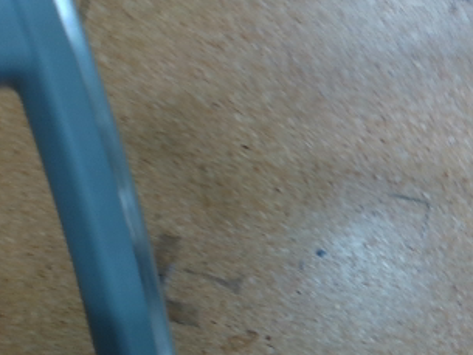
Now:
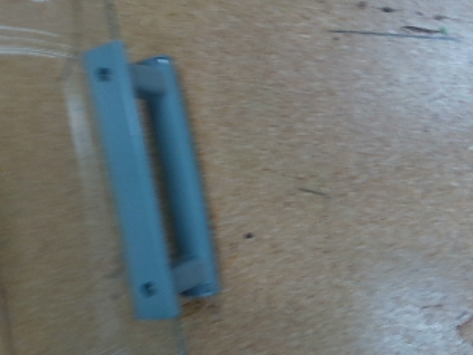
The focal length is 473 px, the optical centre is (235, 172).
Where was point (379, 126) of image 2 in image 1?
out of view
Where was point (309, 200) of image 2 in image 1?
[405, 210]
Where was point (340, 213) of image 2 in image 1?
[446, 224]
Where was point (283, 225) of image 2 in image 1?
[369, 240]
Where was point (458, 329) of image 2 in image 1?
out of view
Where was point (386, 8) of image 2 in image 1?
out of view
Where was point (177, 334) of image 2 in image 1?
out of view
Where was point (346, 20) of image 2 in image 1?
out of view
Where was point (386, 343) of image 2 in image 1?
out of view
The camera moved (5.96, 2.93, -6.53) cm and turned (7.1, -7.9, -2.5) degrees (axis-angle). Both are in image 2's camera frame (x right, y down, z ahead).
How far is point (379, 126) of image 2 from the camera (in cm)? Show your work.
In image 1: out of view, so can't triangulate
Depth by eye ≈ 24.1 cm
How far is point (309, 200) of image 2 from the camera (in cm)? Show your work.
In image 1: (405, 210)
Lens distortion: small
Without the rotation = (405, 210) rotated by (-7.1, 7.9, 2.5) degrees = (484, 284)
Parallax in x = 484 - 309 = 175 px
Pixels from centre = 484 - 235 = 249 px
Depth = (focal length * move right - pixels from centre * move ahead) / parallax = (473 * 5.96 - 249 * (-6.53)) / 175 = (2819.08 - (-1625.97)) / 175 = 4445.05 / 175 = 25.4 cm
